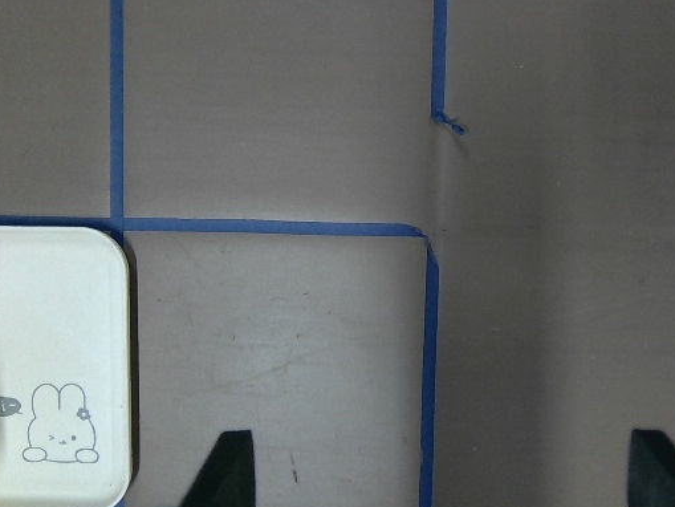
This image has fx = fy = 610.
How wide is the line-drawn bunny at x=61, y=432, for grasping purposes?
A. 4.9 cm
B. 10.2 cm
A.
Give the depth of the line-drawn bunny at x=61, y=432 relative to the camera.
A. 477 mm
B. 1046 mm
A.
